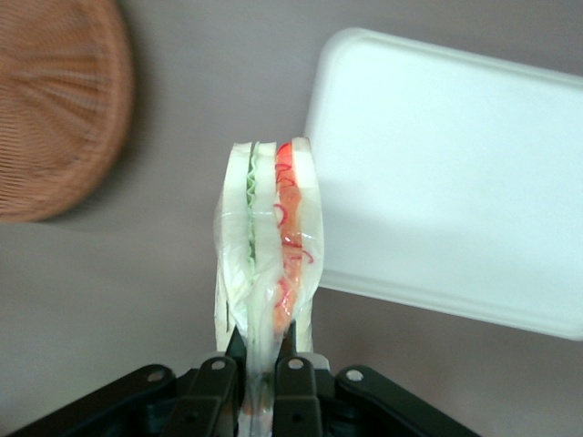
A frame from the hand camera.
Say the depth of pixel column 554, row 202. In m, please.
0.374 m

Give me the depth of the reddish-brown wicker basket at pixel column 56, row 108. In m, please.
0.357 m

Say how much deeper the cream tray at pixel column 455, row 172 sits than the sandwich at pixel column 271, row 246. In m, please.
0.216 m

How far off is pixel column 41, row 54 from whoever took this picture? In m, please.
0.345 m

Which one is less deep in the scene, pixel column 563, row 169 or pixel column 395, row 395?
Pixel column 395, row 395

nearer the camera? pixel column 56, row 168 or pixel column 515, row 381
Pixel column 56, row 168

